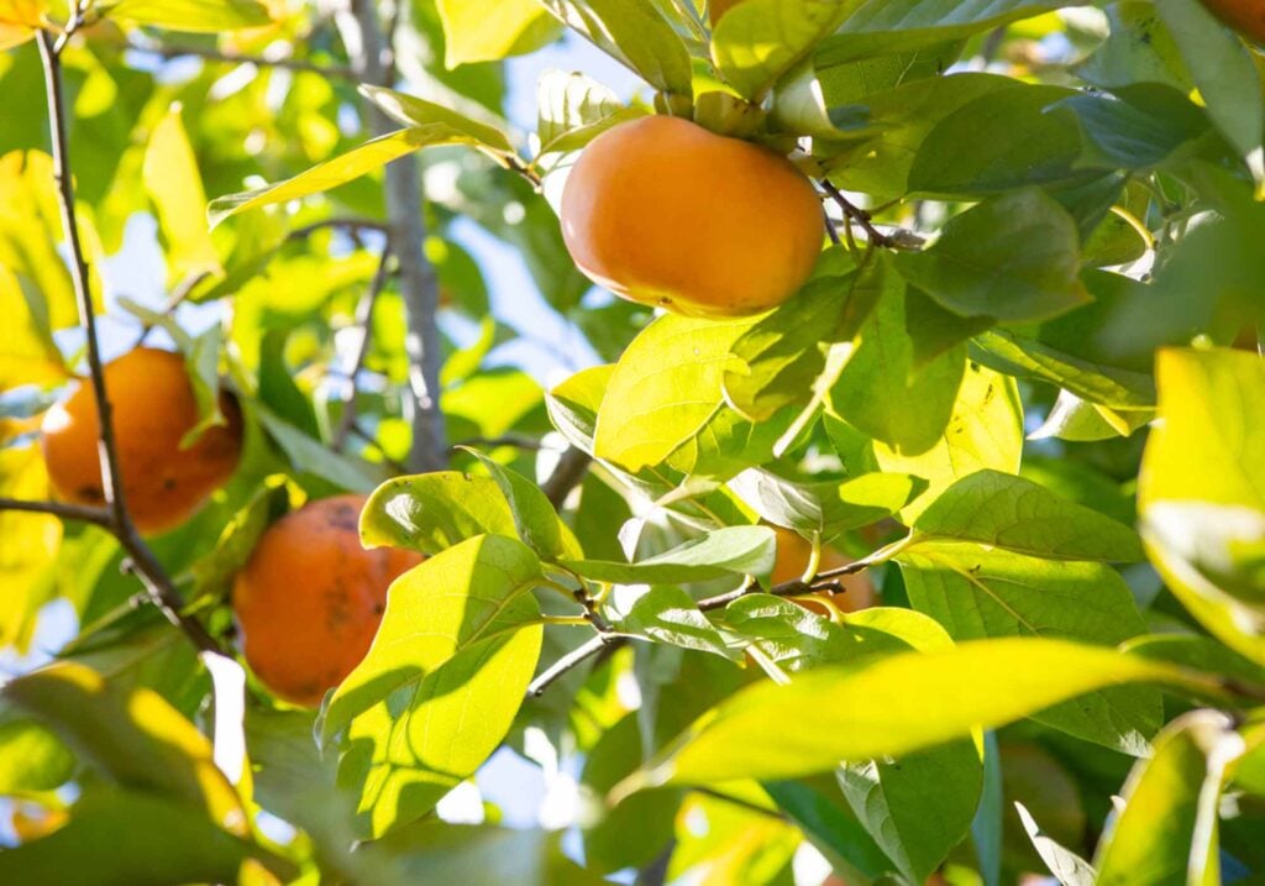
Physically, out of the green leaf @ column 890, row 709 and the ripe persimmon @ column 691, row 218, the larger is the green leaf.
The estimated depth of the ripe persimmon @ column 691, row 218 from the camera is 645 mm.
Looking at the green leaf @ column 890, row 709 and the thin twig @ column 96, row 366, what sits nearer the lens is the green leaf.
